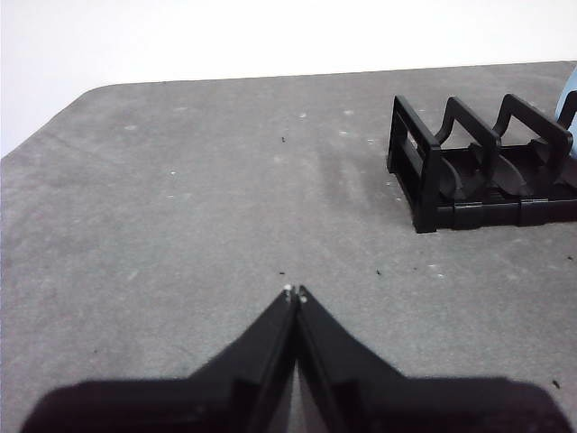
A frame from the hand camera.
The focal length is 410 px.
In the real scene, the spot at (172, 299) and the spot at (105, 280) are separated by 6.2 cm, point to point.
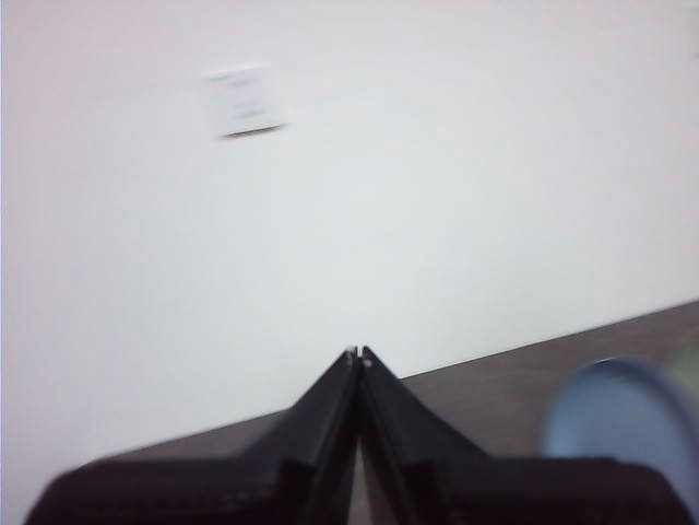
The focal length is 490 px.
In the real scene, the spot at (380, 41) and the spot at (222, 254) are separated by 43.9 cm, point to point.
